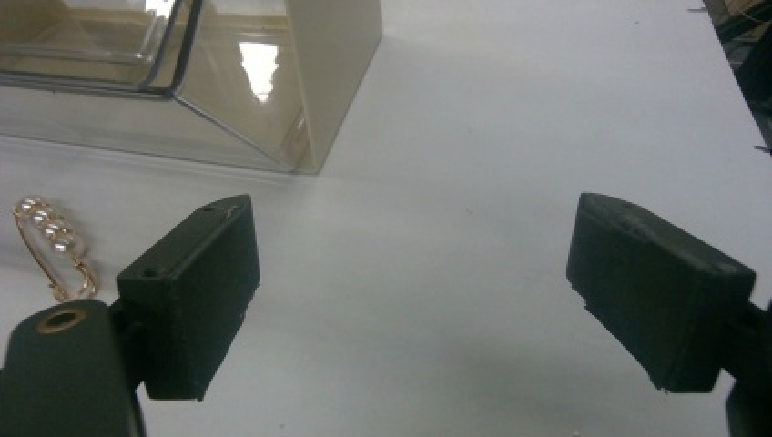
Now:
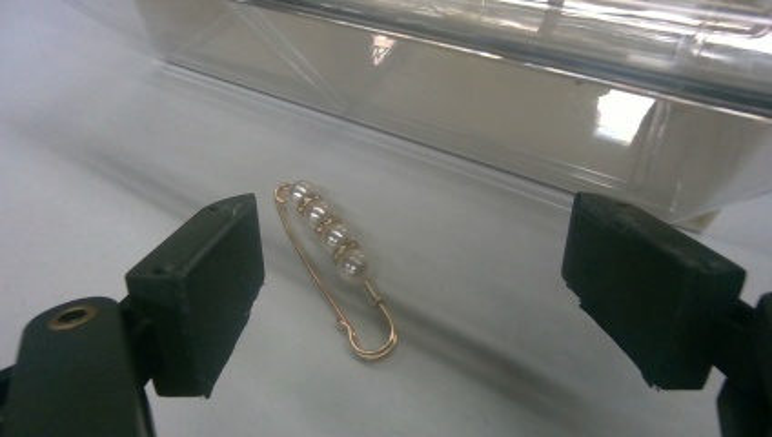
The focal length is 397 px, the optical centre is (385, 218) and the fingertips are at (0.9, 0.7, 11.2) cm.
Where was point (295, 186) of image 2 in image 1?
[25, 200]
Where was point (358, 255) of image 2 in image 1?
[68, 237]
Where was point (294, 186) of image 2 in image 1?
[24, 200]
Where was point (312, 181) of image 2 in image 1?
[45, 195]
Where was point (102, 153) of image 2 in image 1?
out of view
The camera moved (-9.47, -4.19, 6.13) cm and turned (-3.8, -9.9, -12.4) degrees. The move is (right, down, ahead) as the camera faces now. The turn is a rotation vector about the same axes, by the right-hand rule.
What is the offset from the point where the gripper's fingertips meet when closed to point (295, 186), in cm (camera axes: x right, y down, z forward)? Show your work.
In image 1: (25, 200)
Lens distortion: small
Without the rotation = (25, 200) rotated by (3.8, 9.9, 12.4) degrees = (144, 116)
Disparity in x = 144 - 295 = -151 px
Pixels from centre = 144 - 385 = -241 px
Depth = (focal length * move right - pixels from centre * move ahead) / disparity = (397 * (-9.47) - (-241) * 6.13) / (-151) = (-3759.59 - (-1477.33)) / (-151) = -2282.26 / (-151) = 15.1 cm
Right of the camera = (x - centre x) * depth / focal length = (295 - 385) * 15.1 / 397 = -3.4 cm
Down from the camera = (y - centre y) * depth / focal length = (186 - 218) * 15.1 / 397 = -1.2 cm
From the fingertips = (right, down, depth) - fingertips = (-3.4, -1.2, 15.1) - (0.9, 0.7, 11.2) = (-4.3, -1.9, 3.9) cm
Between the fingers? no
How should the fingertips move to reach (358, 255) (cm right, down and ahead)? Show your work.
In image 1: (68, 237)
Lens distortion: small
Without the rotation = (68, 237) rotated by (3.8, 9.9, 12.4) degrees = (172, 156)
Disparity in x = 172 - 358 = -186 px
Pixels from centre = 172 - 385 = -213 px
Depth = (focal length * move right - pixels from centre * move ahead) / disparity = (397 * (-9.47) - (-213) * 6.13) / (-186) = (-3759.59 - (-1305.69)) / (-186) = -2453.9 / (-186) = 13.2 cm
Right of the camera = (x - centre x) * depth / focal length = (358 - 385) * 13.2 / 397 = -0.9 cm
Down from the camera = (y - centre y) * depth / focal length = (255 - 218) * 13.2 / 397 = 1.2 cm
From the fingertips = (right, down, depth) - fingertips = (-0.9, 1.2, 13.2) - (0.9, 0.7, 11.2) = (-1.8, 0.5, 2.0) cm
Between the fingers? no
